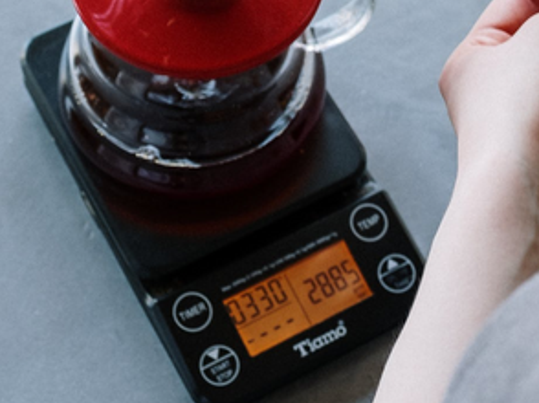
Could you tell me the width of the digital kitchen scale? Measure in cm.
13.1

